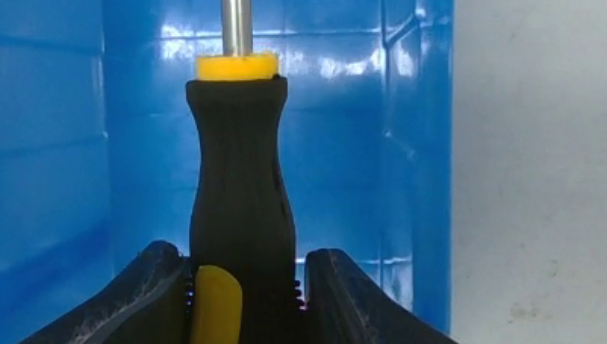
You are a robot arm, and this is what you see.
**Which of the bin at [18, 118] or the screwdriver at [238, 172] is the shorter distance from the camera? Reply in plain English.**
That would be the screwdriver.

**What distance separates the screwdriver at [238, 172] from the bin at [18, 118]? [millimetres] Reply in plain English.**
Around 133 mm.

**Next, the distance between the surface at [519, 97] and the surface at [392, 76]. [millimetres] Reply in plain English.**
roughly 61 mm

